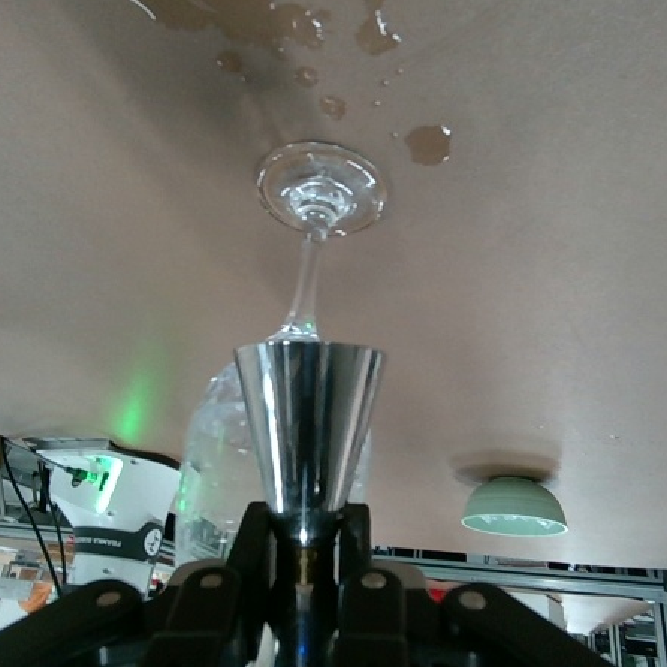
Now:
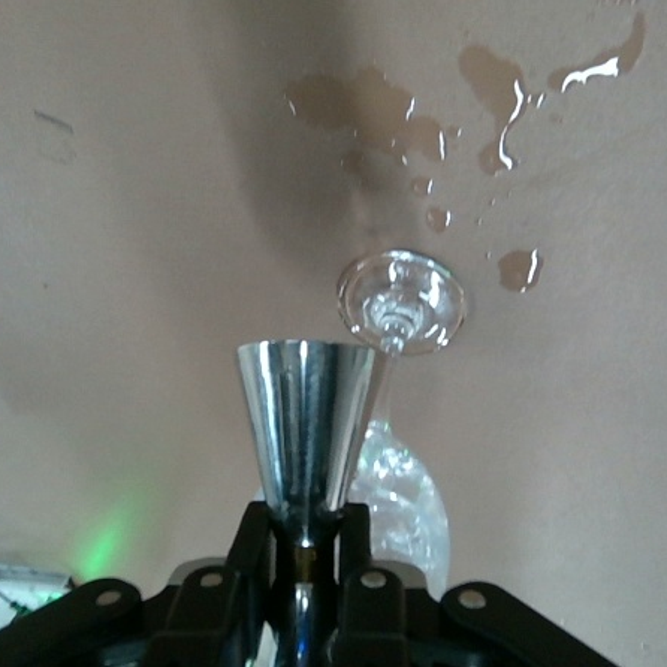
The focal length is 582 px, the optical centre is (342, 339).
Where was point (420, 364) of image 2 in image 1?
[352, 241]
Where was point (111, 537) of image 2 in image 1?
[134, 409]
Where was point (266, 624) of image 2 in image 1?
moved
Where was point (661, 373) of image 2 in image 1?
[590, 220]
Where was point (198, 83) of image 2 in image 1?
[39, 0]
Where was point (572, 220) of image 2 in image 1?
[470, 89]
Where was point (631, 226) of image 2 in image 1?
[533, 87]
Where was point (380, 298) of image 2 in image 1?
[297, 189]
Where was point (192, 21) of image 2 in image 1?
out of view
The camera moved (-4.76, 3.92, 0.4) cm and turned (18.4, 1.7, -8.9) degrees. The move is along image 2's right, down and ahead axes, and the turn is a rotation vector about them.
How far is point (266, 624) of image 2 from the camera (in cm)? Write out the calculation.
Same point in image 1: it moved, so can't triangulate
Estimated depth ≈ 14.3 cm
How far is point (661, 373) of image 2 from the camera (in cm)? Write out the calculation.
Same point in image 1: (590, 220)
Lens distortion: small
Without the rotation = (590, 220) rotated by (-18.4, -1.7, 8.9) degrees = (570, 446)
Disparity in x = 570 - 661 = -91 px
Pixels from centre = 570 - 342 = 228 px
Depth = (focal length × move right - pixels from centre × move ahead) / disparity = (582 × (-4.76) - 228 × 0.4) / (-91) = (-2770.32 - 91.2) / (-91) = -2861.52 / (-91) = 31.4 cm
